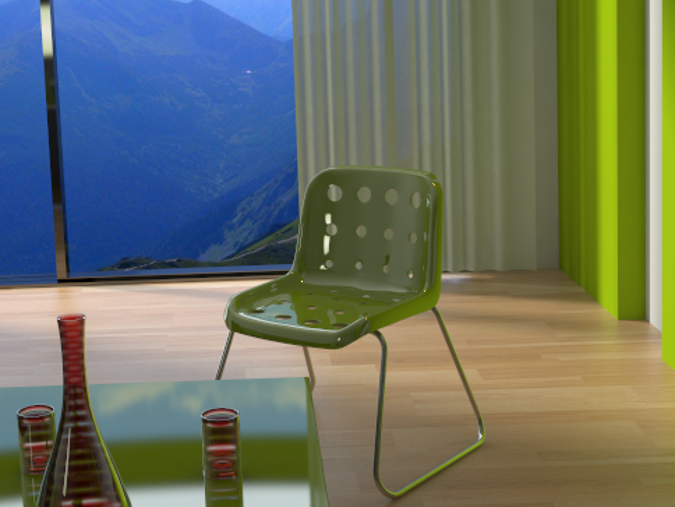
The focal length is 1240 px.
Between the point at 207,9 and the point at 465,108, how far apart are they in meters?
6.46

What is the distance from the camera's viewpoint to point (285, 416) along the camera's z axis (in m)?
2.75

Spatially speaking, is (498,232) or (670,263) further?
(498,232)

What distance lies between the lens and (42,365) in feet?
14.2

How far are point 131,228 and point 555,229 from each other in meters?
6.77

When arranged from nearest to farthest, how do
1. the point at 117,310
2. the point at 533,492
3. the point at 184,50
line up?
the point at 533,492, the point at 117,310, the point at 184,50

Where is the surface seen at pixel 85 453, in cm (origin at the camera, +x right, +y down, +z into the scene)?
(-42, 33, 206)

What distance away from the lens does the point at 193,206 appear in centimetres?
1175

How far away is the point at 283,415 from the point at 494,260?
2.88 m

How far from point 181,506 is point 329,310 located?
1.18 metres

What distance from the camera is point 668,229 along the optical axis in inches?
163

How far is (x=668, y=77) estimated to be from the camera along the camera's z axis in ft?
13.3

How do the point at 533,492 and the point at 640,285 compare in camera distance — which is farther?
the point at 640,285

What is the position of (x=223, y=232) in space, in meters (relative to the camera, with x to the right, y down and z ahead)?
(-1.09, -0.20, 11.82)

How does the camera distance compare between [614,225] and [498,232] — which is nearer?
[614,225]

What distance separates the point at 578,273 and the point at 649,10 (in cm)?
126

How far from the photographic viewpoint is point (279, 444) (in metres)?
2.59

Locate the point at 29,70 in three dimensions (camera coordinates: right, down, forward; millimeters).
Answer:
(-2864, -1698, 11252)

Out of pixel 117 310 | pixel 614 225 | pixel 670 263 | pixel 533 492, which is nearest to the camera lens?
pixel 533 492

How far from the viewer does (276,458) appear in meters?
2.51

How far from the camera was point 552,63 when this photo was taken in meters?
5.47

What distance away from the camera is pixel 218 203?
11756mm

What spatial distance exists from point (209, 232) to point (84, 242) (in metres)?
1.21
